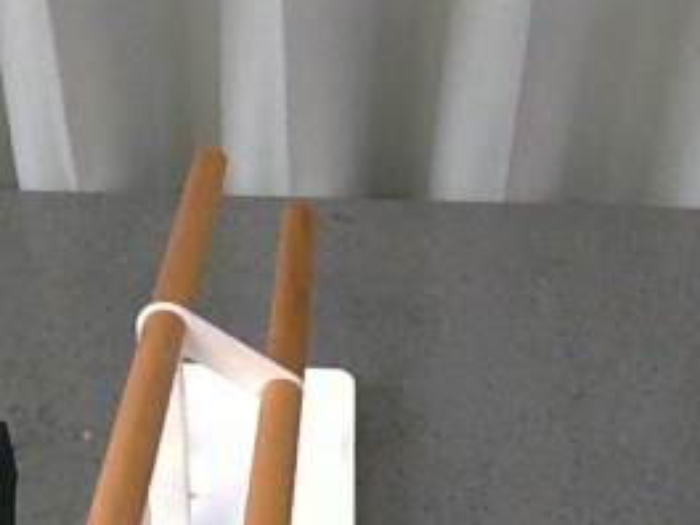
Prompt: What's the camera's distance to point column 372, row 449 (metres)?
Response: 0.504 metres

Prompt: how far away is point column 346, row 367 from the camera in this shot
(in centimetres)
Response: 55.9 centimetres

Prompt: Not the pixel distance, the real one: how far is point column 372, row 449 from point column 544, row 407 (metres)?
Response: 0.095 metres

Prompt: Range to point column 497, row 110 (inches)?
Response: 26.1 inches

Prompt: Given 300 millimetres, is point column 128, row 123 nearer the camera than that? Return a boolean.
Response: false

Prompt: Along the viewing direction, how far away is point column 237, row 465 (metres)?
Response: 0.481 metres

